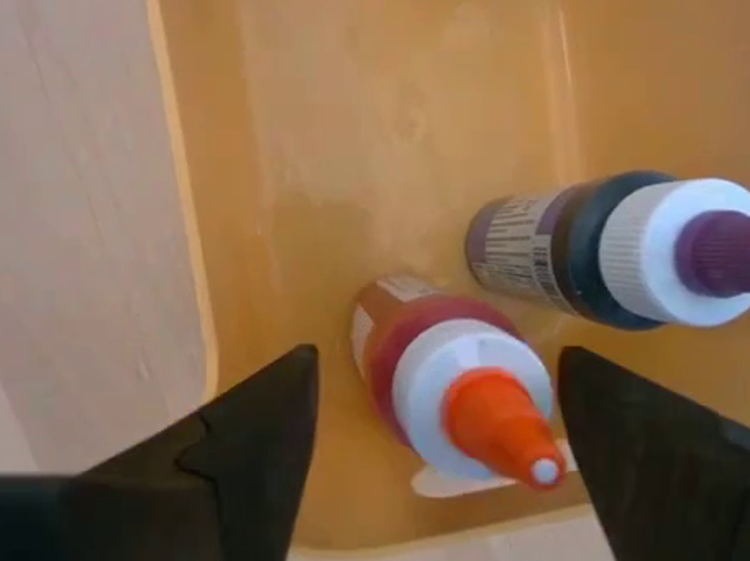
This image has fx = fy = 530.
**Question:** Determine how far the end effector tips are from the tray at (255, 114).
**Answer:** 4.5 inches

**Question:** move needed by the fingertips to reach the red bottle at (448, 379), gripper frame
**Answer:** right: 0.0 inches, then up: 0.4 inches, then back: 0.6 inches

